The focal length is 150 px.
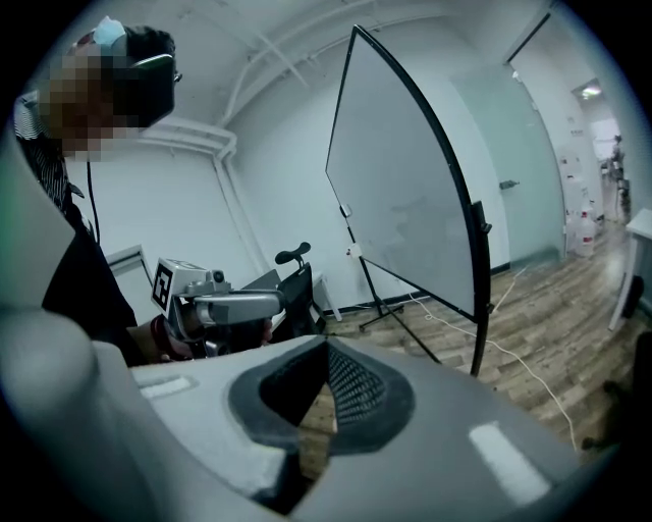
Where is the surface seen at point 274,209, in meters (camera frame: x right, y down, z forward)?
(-0.740, -0.703, 2.060)

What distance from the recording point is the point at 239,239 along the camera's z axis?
1.926m

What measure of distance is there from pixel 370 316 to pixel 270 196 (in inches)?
85.34

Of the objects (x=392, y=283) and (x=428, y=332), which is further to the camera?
(x=392, y=283)

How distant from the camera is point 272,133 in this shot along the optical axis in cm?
173.4

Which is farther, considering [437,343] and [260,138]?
[260,138]

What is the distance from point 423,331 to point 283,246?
6.681ft

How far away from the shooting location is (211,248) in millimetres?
1607

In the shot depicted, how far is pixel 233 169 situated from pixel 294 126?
112.8 centimetres

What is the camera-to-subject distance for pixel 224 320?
0.151 meters

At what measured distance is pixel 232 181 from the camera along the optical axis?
6.421 feet

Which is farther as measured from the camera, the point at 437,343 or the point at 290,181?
the point at 290,181

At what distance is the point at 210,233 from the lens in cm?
162.9

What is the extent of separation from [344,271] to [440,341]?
4.308ft

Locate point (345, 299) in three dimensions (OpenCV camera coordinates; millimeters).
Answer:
(262, 554, 2072)

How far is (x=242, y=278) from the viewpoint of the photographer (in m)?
1.821

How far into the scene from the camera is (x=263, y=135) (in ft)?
5.833

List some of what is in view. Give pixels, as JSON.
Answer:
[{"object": "wooden floor", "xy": [540, 347]}, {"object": "whiteboard", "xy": [403, 194]}, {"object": "white cable", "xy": [551, 394]}]
